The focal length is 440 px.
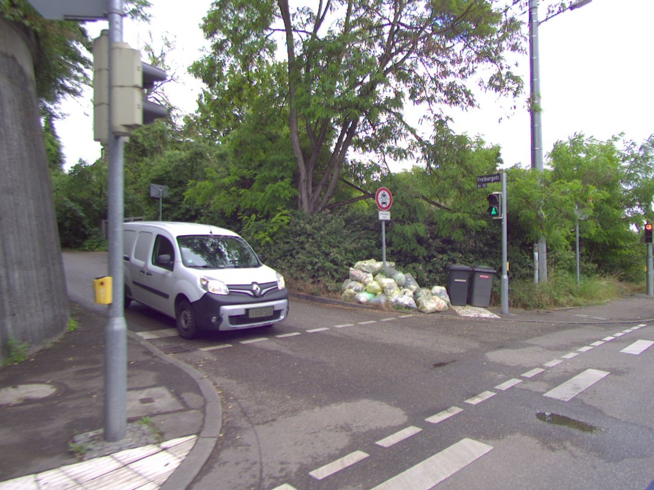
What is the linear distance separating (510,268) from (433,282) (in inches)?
103

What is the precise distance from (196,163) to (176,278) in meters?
14.3

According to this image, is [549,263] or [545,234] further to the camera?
[549,263]

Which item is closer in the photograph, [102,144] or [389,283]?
[389,283]

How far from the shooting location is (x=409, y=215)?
12446 millimetres

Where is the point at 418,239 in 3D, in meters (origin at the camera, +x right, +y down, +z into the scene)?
(2.74, -0.18, 13.13)

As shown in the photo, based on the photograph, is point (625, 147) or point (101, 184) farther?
point (101, 184)

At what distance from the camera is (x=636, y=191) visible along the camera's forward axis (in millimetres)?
16834

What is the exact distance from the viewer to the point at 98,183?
25699 mm

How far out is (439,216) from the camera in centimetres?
1213

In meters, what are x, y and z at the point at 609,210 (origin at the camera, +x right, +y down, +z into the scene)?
(10.88, -1.28, 16.96)

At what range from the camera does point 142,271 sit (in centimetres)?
828

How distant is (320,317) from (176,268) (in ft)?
10.2

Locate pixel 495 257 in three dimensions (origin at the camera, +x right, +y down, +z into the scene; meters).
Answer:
(5.06, 0.35, 13.25)

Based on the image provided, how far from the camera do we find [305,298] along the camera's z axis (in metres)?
11.6

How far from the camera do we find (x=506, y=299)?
1053cm

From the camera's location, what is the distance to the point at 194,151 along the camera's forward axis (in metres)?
20.0

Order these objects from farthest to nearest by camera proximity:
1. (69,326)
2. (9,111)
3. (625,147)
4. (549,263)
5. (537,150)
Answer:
(625,147) → (549,263) → (537,150) → (69,326) → (9,111)

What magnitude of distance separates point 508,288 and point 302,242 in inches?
233

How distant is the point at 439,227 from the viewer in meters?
12.4

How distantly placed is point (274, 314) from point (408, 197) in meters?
8.46

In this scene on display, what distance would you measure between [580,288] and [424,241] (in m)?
5.69

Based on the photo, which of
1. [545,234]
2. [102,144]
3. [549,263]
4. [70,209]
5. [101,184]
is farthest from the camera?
[102,144]
